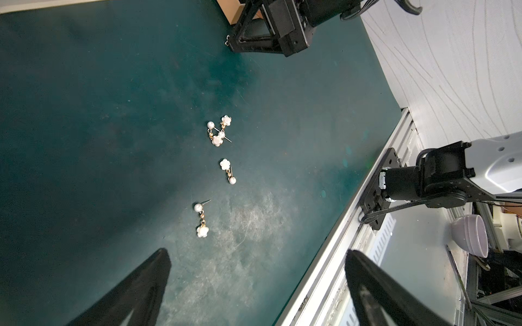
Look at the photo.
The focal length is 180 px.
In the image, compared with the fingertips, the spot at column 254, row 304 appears lower.
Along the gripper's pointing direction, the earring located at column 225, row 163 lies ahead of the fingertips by 12.5 centimetres.
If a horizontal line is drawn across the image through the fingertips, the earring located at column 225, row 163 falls above it.
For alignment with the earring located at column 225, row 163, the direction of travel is left.
